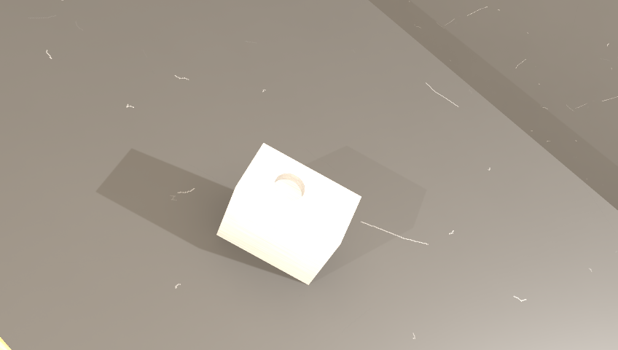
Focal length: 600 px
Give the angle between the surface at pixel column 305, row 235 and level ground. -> 90 deg.
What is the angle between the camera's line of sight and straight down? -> 38 deg.
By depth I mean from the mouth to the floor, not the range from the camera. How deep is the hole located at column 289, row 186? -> 6mm.
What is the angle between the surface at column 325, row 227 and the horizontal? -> 0 deg.
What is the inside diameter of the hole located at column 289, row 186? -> 17mm.
